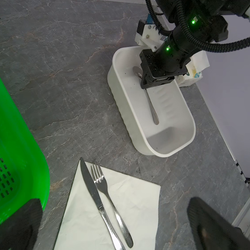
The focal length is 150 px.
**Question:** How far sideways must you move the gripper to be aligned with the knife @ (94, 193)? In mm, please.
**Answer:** left by 30 millimeters

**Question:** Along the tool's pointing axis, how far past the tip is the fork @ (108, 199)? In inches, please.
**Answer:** 5.5 inches

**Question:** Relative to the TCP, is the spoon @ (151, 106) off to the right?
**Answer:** yes

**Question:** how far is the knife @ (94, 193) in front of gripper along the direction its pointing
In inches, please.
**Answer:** 5.4 inches

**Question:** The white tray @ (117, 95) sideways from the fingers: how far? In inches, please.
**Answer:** right by 0.7 inches

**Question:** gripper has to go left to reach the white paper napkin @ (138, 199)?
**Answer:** no

